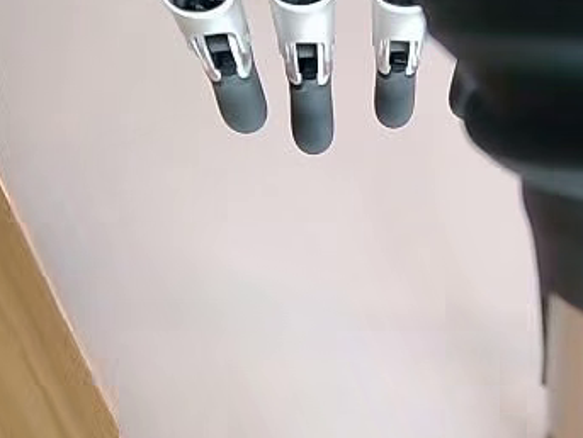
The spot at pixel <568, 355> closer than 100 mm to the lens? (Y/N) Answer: Y
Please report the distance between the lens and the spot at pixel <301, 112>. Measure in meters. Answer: About 0.156 m from the camera.
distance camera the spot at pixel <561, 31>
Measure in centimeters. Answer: Estimated at 4.5 cm.
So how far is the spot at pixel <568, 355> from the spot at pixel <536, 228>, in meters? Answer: Around 0.019 m, point to point.
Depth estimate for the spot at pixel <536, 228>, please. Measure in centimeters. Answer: I'd say 6.1 cm.
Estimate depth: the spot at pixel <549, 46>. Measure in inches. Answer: Estimated at 1.8 in.
